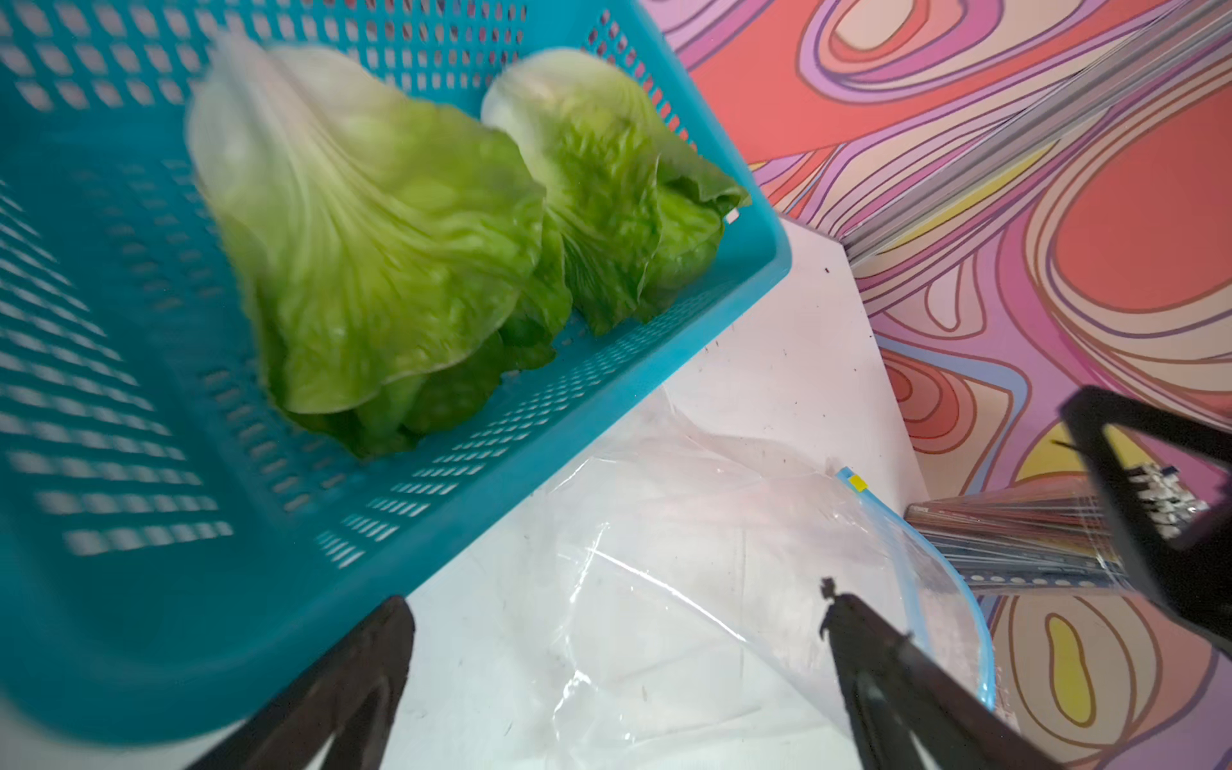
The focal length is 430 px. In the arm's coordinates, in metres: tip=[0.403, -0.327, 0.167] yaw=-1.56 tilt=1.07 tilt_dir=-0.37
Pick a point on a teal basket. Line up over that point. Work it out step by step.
Teal basket: at (203, 541)
Spot straight below the gripper: (445, 621)
Gap right in the picture ~ -0.091 m
Gap up in the picture ~ 0.022 m
Picture right, in the arm's axes = (cos(yaw), sin(yaw)) = (cos(-1.56), sin(-1.56)) = (0.011, -1.000)
Picture up, in the arm's axes = (-sin(yaw), cos(yaw)) = (1.000, 0.011)
Move = gap right * picture right + gap up * picture up = -0.091 * (0.011, -1.000) + 0.022 * (1.000, 0.011) = (0.021, 0.091) m
New position = tip + move = (0.403, -0.327) + (0.021, 0.091) = (0.424, -0.236) m
Distance to move = sqrt(0.021**2 + 0.091**2) = 0.093 m
Lined up already (within 0.02 m)? 0.093 >= 0.02, so no
